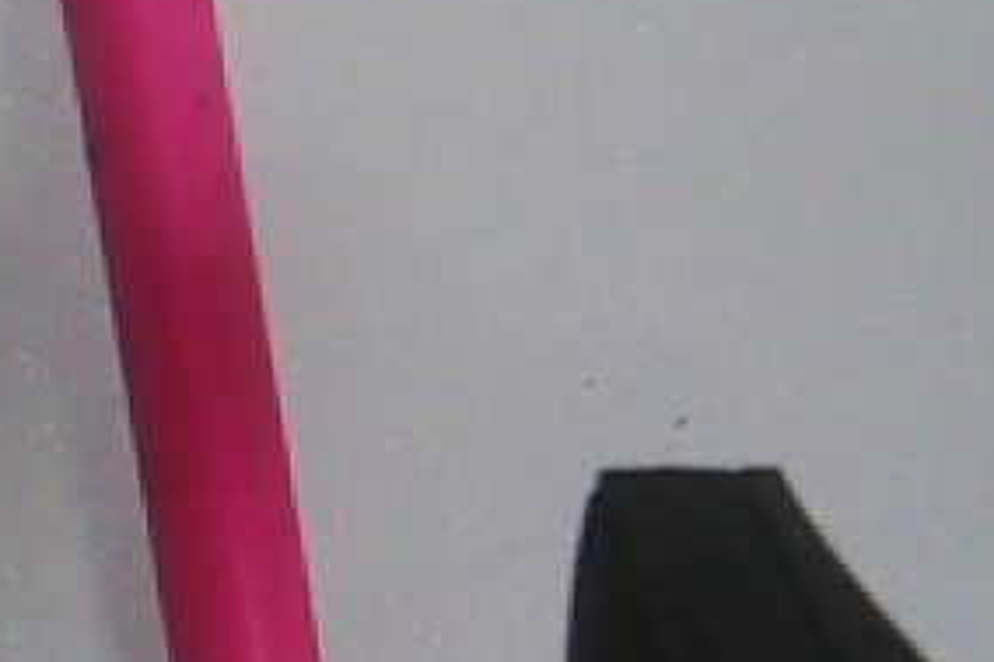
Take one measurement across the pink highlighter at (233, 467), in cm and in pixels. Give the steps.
Actual span ≈ 1.5 cm
Edges: (140, 483), (289, 458)
Apparent span = √((289 - 140)² + (483 - 458)²) = 151 px
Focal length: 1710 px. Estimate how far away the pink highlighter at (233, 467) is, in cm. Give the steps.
Depth = focal length · actual span / apparent span = 1710 · 1.5 / 151 = 17.0 cm
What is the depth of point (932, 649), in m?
0.20
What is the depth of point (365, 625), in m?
0.18
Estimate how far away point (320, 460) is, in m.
0.18
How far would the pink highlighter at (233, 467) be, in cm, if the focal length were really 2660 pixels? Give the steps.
Depth = focal length · actual span / apparent span = 2660 · 1.5 / 151 = 26.4 cm
